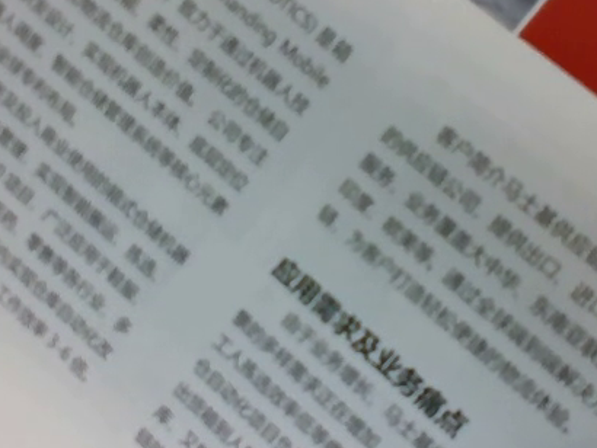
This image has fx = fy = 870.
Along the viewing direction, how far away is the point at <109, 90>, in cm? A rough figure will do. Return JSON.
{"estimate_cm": 15}

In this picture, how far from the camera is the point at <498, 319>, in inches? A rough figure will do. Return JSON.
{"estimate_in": 5}

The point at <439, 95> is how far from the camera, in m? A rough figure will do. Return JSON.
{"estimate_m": 0.13}

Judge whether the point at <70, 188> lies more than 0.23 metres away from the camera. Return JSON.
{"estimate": false}

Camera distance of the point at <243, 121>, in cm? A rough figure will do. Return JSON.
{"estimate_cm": 14}

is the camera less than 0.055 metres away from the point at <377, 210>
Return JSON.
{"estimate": false}

